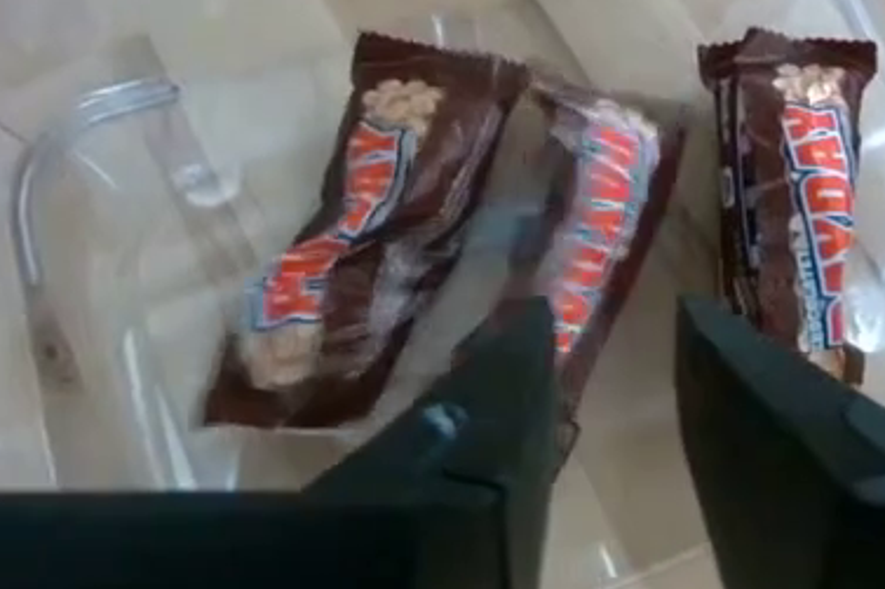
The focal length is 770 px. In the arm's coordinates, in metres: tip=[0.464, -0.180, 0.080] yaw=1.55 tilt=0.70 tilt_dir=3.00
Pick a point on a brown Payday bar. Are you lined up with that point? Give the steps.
Brown Payday bar: at (336, 301)
Going straight down, the gripper lands at: (576, 386)
Offset right in the image ≈ -0.051 m
Offset up in the image ≈ 0.014 m
Image right, in the arm's axes = (cos(yaw), sin(yaw)) = (cos(1.55), sin(1.55)) = (0.021, 1.000)
Image up, in the arm's axes = (-sin(yaw), cos(yaw)) = (-1.000, 0.021)
Move = offset right × image right + offset up × image up = -0.051 × (0.021, 1.000) + 0.014 × (-1.000, 0.021) = (-0.015, -0.051) m
Goal = tip + move = (0.464, -0.180) + (-0.015, -0.051) = (0.449, -0.231) m
Length of the move = √((-0.015)² + (-0.051)²) = 0.053 m
Lined up (within 0.02 m)? 0.053 ≥ 0.02, so no
